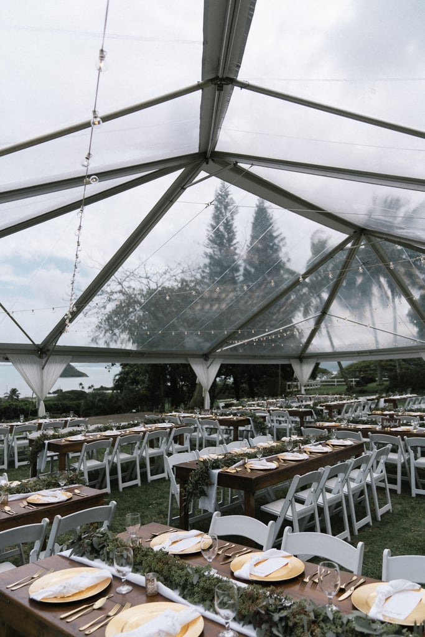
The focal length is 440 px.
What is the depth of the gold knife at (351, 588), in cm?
190.6
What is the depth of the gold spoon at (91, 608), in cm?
182.1
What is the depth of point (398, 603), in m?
1.759
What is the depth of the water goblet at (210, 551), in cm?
208.8
